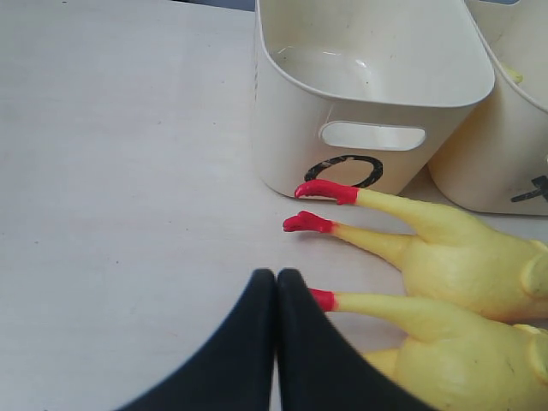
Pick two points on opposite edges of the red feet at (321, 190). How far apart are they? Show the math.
Physical size ≈ 4.5 cm
Edges: (298, 186), (356, 196)
Apparent size = √((356 - 298)² + (196 - 186)²) = 59 px
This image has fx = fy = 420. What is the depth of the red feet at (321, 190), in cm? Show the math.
Depth = focal length · physical size / apparent size = 420 · 4.5 / 59 = 32.0 cm
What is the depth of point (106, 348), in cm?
30.0
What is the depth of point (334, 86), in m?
0.497
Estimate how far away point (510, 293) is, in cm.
29.3
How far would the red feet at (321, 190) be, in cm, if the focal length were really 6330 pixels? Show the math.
Depth = focal length · physical size / apparent size = 6330 · 4.5 / 59 = 482.8 cm
